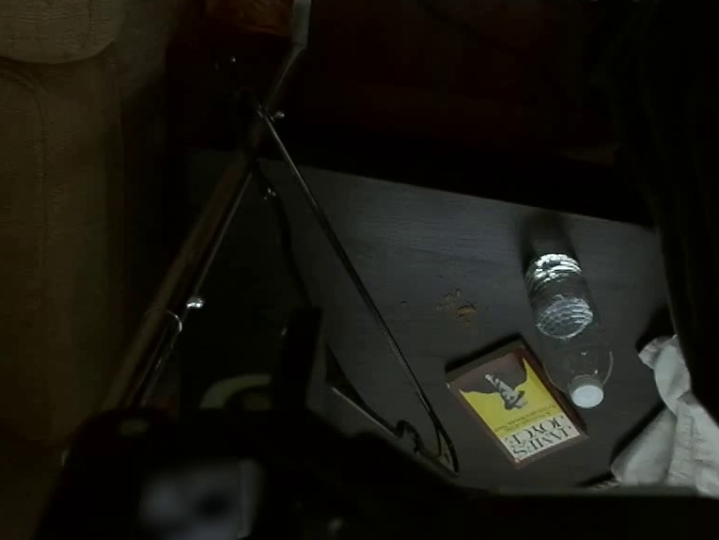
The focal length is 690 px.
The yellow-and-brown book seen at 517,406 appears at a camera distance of 82.8 cm.
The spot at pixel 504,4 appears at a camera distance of 100.3 cm.
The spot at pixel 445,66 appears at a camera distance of 106.2 cm.
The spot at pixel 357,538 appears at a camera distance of 8.7 cm.
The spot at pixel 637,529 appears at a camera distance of 9.0 cm.
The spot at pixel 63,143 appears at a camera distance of 73.8 cm.
